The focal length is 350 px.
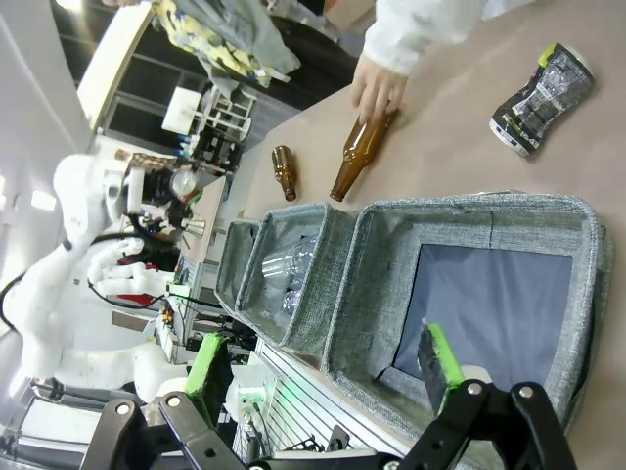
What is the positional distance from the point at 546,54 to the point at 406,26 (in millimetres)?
209

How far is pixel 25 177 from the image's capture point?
8.934ft

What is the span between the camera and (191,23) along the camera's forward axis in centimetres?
116.0

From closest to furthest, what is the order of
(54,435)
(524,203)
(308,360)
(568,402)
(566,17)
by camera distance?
(568,402)
(524,203)
(566,17)
(308,360)
(54,435)

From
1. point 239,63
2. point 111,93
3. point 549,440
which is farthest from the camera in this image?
point 111,93

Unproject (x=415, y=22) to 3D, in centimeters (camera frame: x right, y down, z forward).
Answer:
(13.7, -29.7, 39.9)

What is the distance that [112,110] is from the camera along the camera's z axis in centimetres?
470.3

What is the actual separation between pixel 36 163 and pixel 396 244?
402.1cm

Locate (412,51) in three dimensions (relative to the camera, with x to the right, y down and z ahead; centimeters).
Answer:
(14.4, -27.9, 45.2)

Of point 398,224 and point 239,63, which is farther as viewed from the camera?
point 239,63

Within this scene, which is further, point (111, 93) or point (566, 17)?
point (111, 93)

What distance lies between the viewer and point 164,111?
16.467 feet

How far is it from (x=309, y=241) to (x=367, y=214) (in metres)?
0.29

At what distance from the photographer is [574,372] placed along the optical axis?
18.5cm

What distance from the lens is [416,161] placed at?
0.50 m

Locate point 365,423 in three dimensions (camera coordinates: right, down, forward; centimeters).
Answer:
(10.2, 35.6, 63.2)

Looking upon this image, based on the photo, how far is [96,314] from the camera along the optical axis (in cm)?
459.8

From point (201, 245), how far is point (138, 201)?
1852 mm

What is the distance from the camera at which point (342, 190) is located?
2.009 feet

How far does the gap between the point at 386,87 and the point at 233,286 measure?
711mm

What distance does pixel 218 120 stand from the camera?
4827mm

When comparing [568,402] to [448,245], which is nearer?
[568,402]

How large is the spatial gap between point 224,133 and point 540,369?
5178 millimetres
